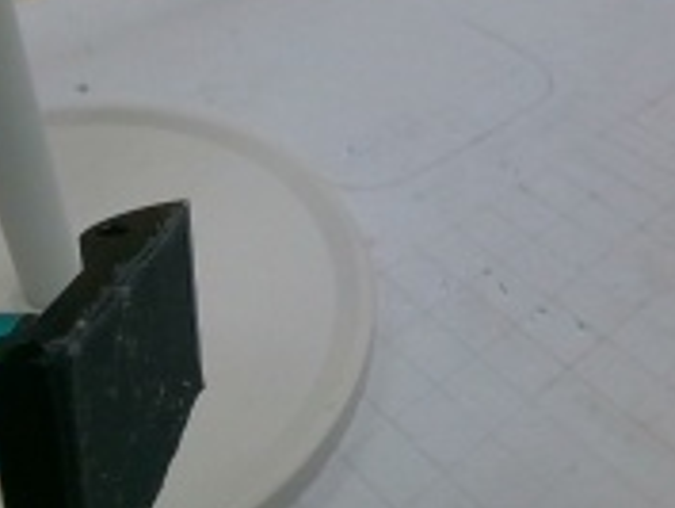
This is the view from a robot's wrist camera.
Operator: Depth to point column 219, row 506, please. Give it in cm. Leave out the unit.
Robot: 22.0
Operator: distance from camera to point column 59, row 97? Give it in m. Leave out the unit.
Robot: 0.368
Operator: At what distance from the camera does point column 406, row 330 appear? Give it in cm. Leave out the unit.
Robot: 27.9
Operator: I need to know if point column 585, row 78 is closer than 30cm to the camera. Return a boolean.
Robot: False
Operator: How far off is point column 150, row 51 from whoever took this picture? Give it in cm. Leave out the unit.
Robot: 40.0
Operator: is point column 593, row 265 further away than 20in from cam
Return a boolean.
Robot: False
